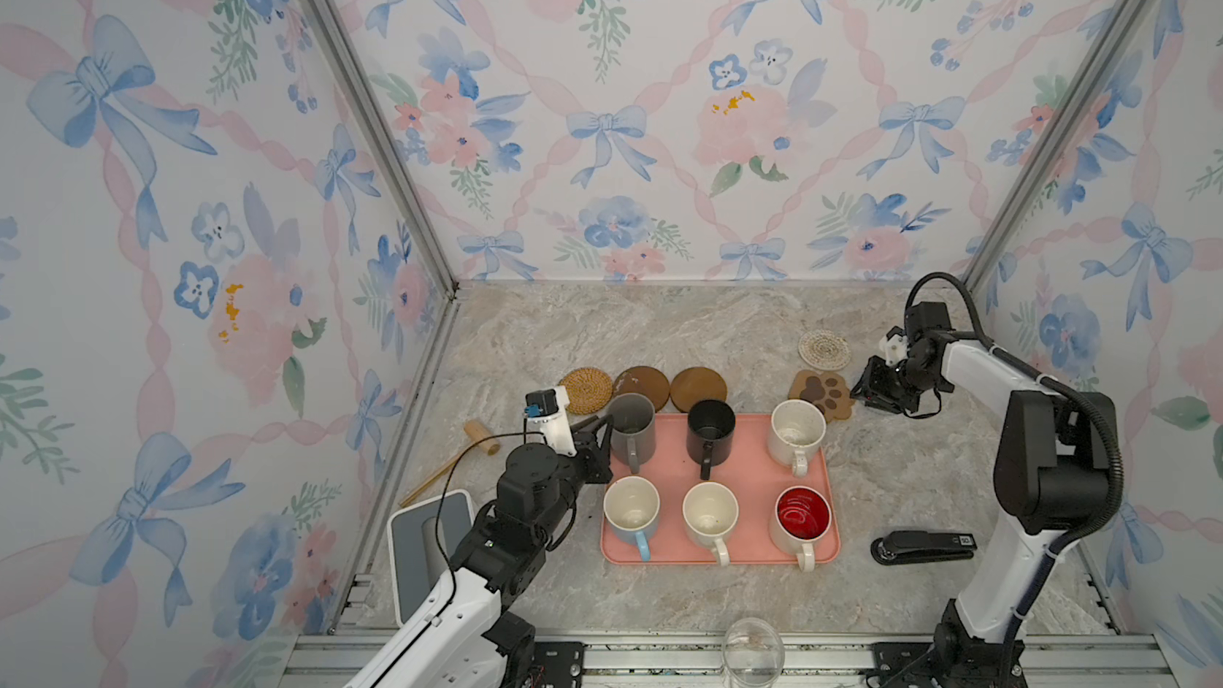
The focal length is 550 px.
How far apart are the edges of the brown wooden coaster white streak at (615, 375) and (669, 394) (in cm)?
11.3
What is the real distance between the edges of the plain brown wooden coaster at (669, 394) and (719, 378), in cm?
10.3
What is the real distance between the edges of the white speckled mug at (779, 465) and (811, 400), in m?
0.12
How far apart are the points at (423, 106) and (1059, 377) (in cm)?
122.5
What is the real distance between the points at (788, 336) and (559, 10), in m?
0.72
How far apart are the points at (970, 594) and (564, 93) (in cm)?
95.3
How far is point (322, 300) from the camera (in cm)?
84.2
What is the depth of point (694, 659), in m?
0.77
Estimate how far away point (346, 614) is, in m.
0.82
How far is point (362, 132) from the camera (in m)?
0.94
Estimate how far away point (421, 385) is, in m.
1.11
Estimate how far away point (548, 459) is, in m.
0.61
